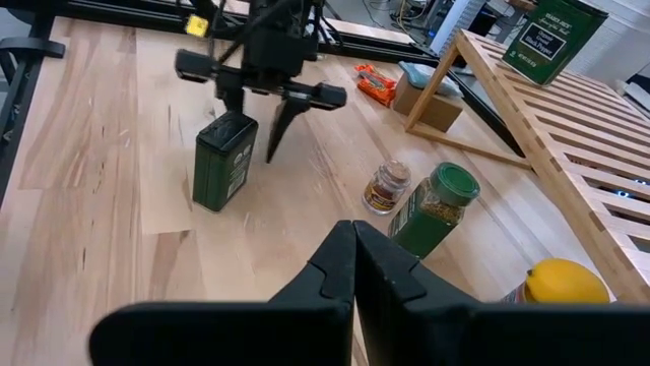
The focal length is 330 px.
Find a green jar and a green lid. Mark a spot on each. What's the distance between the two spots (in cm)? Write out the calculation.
Green jar: pixel (430, 215), depth ≈ 30.8 cm
Green lid: pixel (454, 184), depth ≈ 29.3 cm
Offset across the image ≈ 3.3 cm
Depth offset = 30.8 − 29.3 = 1.5 cm
Total distance = √(offset across the image² + depth offset²) = √(3.3² + 1.5²) = 3.6 cm
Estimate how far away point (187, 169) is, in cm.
34.7
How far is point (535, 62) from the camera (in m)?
0.36
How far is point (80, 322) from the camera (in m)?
0.23
